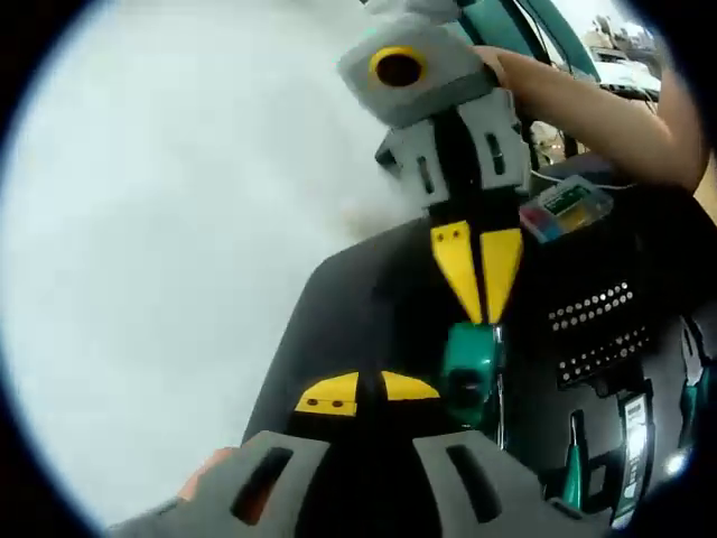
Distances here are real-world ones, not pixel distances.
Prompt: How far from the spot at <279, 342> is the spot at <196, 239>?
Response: About 22.5 centimetres apart.

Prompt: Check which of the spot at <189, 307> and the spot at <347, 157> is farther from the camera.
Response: The spot at <347, 157> is further.

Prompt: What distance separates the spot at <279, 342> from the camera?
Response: Around 38.5 centimetres.

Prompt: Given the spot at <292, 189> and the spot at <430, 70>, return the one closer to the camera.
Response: The closer one is the spot at <430, 70>.

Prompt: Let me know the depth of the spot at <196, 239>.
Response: Roughly 30.7 centimetres.

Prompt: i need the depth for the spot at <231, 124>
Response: Roughly 39.1 centimetres from the viewpoint.

